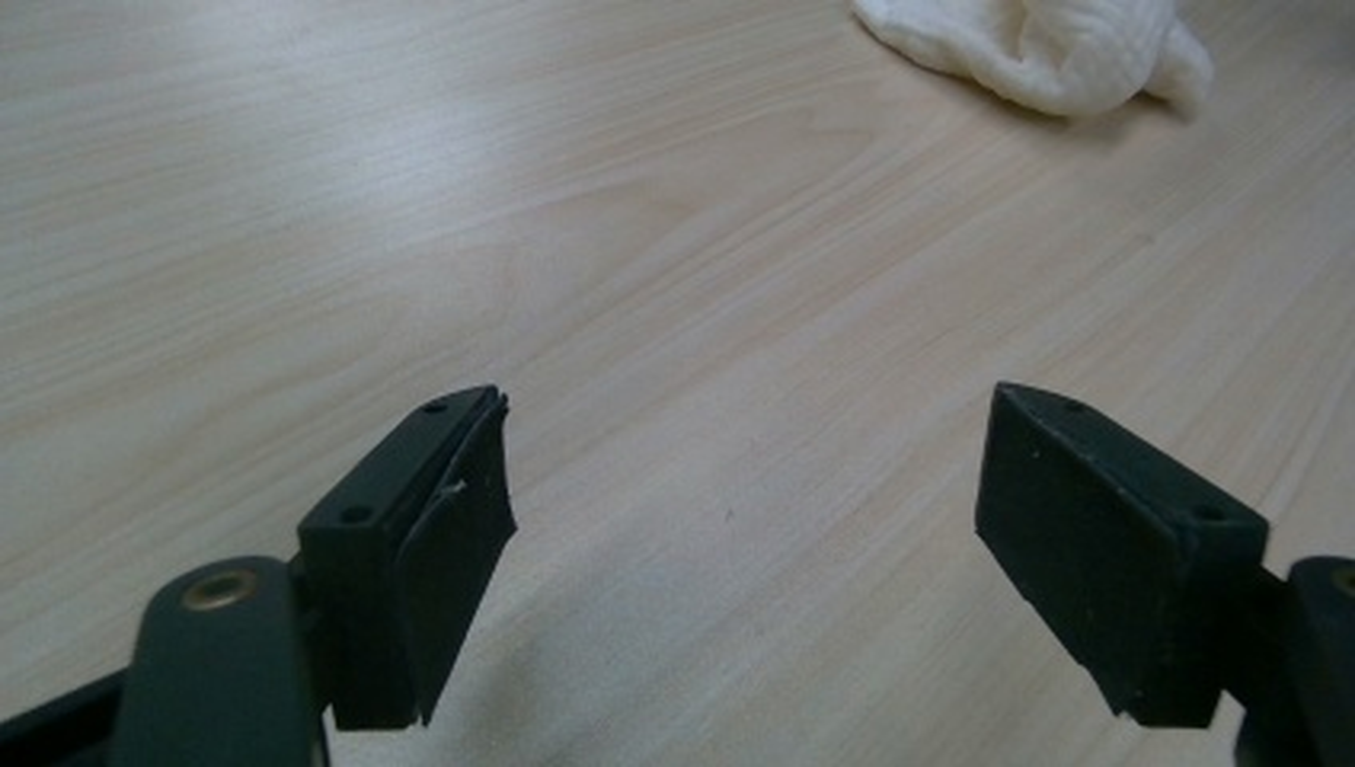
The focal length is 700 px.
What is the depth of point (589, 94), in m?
0.234
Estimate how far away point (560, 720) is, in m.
0.121
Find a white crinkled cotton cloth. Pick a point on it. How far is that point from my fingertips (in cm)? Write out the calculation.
Where the fingertips would meet: at (736, 429), depth ≈ 11.4 cm
White crinkled cotton cloth: at (1065, 55), depth ≈ 24.5 cm
Forward = object depth − fingertip depth = 24.5 − 11.4 = 13.1 cm
Right of the fingertips ≈ 12.8 cm
Down from the fingertips ≈ -12.4 cm
Total distance = √(forward² + right² + down²) = √(13.1² + 12.8² + (-12.4)²) = 22.1 cm
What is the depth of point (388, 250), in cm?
18.1
